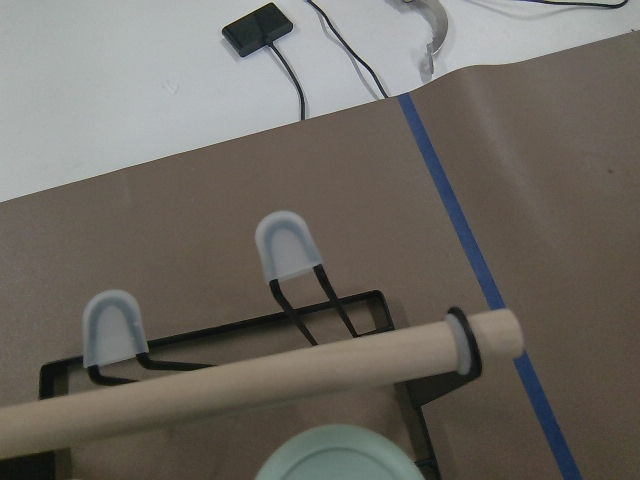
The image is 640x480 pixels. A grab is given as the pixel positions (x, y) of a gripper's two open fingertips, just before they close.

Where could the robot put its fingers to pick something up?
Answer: [[105, 418], [174, 289]]

